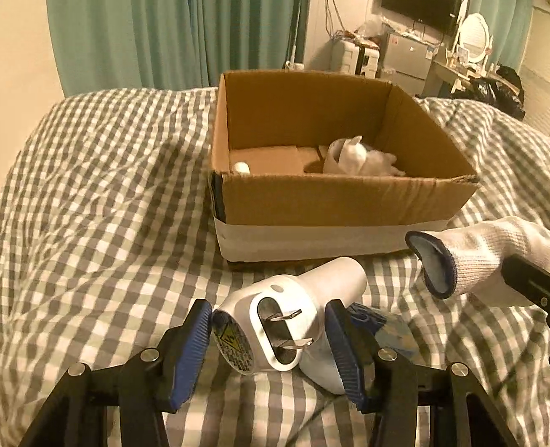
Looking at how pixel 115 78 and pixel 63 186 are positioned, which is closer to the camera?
pixel 63 186

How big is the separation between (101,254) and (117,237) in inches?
0.84

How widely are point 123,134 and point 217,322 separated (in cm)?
33.1

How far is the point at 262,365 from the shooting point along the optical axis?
92 millimetres

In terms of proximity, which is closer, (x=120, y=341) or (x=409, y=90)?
(x=120, y=341)

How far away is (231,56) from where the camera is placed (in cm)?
188.2

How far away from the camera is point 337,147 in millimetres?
291

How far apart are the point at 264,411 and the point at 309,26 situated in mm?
2318

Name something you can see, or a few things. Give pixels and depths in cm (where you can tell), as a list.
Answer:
- cardboard box (337, 199): 15.9 cm
- sock (484, 259): 10.8 cm
- small white cap (242, 168)

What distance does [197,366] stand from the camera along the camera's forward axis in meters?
0.080

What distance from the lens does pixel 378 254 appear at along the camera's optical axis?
24.1cm

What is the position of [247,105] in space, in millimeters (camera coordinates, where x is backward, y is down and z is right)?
(-285, -140, -32)

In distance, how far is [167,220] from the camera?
0.758 ft

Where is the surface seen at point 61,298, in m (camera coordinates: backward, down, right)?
(-0.127, 0.049, -0.147)

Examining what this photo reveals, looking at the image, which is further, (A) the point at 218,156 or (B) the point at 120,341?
(A) the point at 218,156

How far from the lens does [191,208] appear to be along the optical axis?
249 millimetres

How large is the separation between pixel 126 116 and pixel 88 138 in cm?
7.3

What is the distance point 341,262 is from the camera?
5.92 inches
